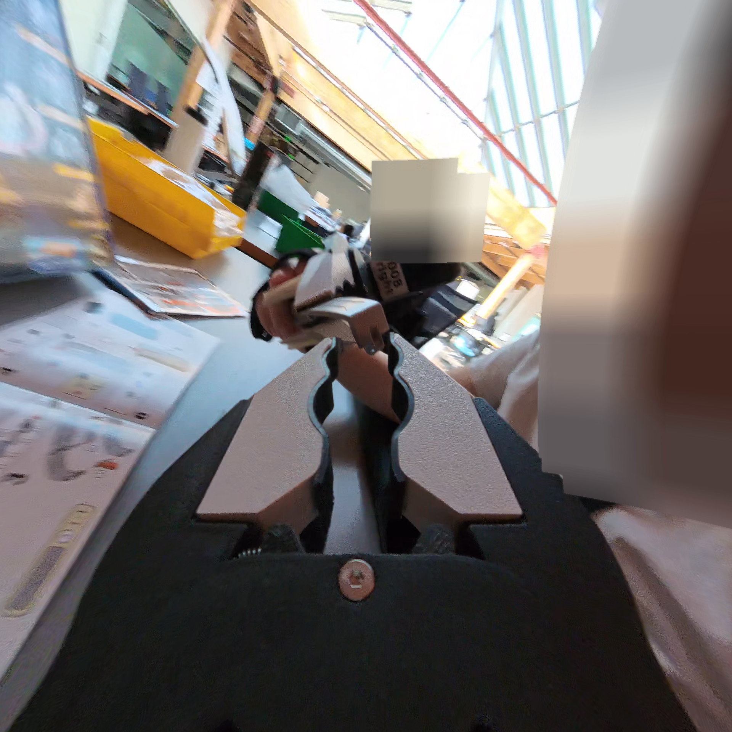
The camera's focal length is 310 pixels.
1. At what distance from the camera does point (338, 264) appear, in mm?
208 mm
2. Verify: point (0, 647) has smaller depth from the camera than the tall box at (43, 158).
yes
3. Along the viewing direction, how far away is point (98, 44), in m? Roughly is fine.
4.59 m
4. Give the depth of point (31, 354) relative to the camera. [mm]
221 mm
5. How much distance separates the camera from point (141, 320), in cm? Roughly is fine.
33 cm
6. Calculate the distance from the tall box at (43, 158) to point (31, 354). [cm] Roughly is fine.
17 cm
